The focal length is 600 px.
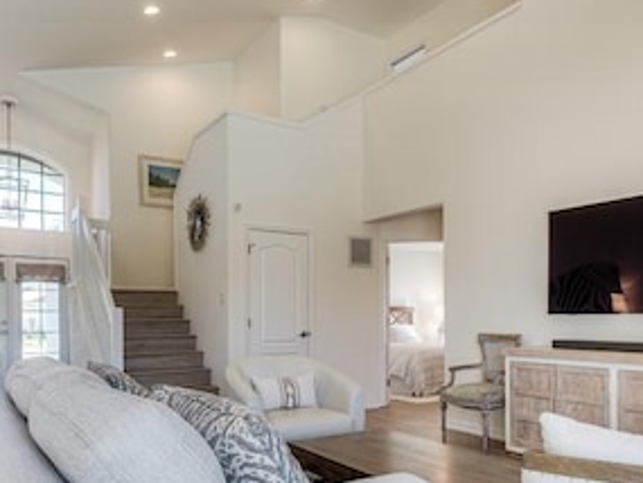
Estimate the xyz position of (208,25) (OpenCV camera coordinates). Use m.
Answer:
(-1.30, -2.53, 7.83)

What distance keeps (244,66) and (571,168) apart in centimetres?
547

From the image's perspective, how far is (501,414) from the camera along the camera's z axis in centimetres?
510

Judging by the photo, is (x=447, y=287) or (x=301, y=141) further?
(x=301, y=141)

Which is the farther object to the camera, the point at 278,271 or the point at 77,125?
the point at 77,125

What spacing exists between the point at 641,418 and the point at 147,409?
341 cm

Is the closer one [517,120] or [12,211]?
[517,120]

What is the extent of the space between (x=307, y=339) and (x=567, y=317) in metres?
3.05

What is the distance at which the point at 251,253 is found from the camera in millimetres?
6583

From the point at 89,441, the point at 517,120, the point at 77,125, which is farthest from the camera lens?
the point at 77,125

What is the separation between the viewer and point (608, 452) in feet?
4.40

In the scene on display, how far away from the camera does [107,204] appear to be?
8.64 metres

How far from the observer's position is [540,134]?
16.5 ft

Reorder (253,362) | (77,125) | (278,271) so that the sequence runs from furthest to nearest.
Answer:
(77,125), (278,271), (253,362)

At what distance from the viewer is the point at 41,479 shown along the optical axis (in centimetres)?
128

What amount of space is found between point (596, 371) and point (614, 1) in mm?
2730

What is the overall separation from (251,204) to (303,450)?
4006 millimetres

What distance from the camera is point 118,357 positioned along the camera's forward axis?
551 centimetres

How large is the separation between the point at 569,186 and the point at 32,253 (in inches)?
302

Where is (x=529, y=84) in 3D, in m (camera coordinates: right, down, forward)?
(1.78, -1.30, 5.14)

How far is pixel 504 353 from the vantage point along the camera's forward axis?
4.70 metres

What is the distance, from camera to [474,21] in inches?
284

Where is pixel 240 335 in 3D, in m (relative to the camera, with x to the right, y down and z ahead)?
(-0.84, 1.03, 6.39)
